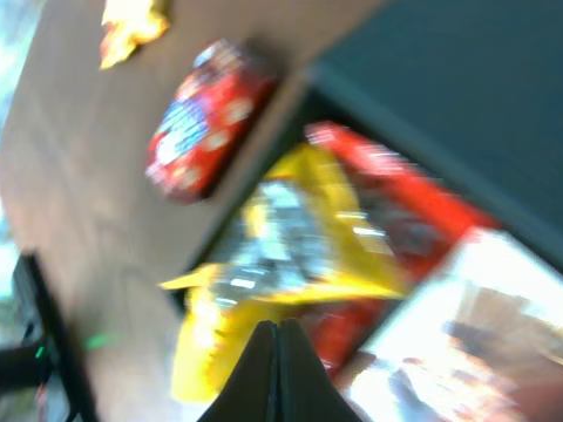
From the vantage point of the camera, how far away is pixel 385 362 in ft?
0.728

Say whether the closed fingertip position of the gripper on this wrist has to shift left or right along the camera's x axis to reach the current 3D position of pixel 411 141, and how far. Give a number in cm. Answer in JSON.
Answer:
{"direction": "right", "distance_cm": 6.1}

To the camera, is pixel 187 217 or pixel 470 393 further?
pixel 187 217

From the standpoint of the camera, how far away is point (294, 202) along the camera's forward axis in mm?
223

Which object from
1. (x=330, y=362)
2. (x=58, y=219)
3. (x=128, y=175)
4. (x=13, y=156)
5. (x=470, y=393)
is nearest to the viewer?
(x=470, y=393)

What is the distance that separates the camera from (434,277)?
211 mm

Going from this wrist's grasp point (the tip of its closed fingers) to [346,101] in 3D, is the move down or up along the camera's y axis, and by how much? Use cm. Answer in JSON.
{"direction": "up", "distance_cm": 9.1}

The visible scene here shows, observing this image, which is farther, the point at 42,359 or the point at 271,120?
the point at 42,359

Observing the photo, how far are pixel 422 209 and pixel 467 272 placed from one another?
0.137 feet

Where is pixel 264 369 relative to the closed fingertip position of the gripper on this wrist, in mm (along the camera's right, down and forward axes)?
(-1, -5, -25)

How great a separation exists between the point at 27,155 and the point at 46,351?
383 millimetres

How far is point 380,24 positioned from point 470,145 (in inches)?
3.53

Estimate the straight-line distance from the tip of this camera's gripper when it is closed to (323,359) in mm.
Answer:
160

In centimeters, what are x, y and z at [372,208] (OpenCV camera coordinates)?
(5.5, -0.2, 23.0)

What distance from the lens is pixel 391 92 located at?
185 mm

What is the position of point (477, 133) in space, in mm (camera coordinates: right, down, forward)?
(83, -33, 162)

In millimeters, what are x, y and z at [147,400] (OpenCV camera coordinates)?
(-145, 204, 405)

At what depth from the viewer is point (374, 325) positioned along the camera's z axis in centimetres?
24.0

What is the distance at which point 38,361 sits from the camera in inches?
19.33

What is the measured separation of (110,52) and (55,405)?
1.493 feet

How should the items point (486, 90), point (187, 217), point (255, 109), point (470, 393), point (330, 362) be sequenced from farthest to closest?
point (187, 217), point (255, 109), point (330, 362), point (470, 393), point (486, 90)

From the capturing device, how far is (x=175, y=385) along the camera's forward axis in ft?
1.244

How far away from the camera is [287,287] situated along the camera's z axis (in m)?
0.211

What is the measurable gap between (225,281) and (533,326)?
15.9 centimetres

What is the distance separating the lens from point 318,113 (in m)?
0.228

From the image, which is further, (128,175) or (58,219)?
(58,219)

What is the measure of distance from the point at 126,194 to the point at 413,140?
1.283 ft
